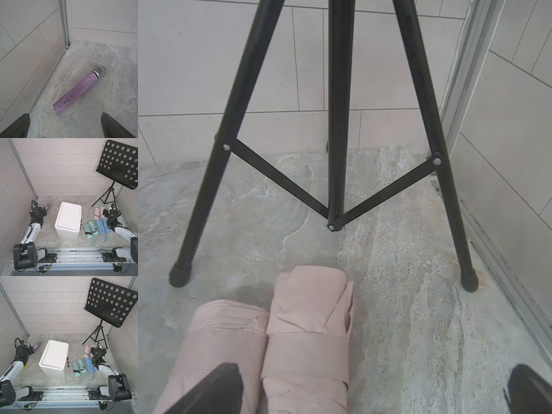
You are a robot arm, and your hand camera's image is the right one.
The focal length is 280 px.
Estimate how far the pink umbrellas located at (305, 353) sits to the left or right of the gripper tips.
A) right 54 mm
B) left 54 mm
B) left 54 mm
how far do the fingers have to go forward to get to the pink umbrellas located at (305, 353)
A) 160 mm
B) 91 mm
B) 91 mm
